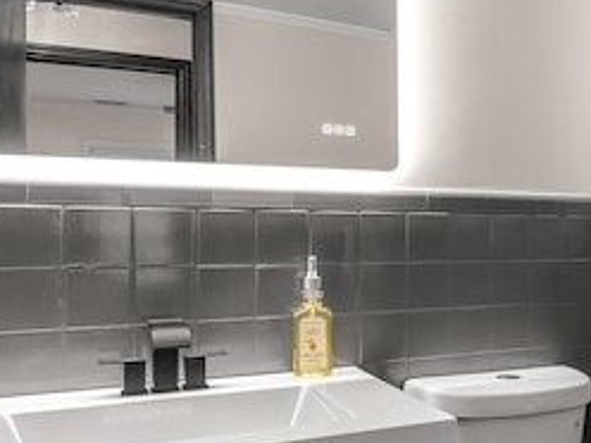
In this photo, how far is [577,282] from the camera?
179cm

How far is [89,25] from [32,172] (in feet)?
1.04

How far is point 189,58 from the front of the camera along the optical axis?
1578 mm

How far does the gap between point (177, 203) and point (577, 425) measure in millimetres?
1023

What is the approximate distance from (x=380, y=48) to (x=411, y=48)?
0.08m

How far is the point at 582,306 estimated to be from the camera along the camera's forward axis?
5.88ft

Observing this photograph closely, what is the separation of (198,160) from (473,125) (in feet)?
2.22

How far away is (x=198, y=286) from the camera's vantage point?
5.04 ft

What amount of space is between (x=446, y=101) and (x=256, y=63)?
47 cm

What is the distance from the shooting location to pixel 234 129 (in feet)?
5.21

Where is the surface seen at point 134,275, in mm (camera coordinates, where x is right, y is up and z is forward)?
(-299, -105, 1504)

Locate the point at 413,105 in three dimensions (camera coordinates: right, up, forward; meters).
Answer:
(0.29, 0.28, 1.70)

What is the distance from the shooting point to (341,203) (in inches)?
63.8

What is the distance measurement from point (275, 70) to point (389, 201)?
39 centimetres

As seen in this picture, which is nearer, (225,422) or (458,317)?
(225,422)

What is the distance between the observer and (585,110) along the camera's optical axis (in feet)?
5.97

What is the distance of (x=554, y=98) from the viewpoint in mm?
1795

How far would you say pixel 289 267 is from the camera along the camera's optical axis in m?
1.59

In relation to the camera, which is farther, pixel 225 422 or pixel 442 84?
pixel 442 84

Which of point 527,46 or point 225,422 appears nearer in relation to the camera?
point 225,422

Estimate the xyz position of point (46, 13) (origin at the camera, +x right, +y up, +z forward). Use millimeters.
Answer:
(-464, 409, 1520)
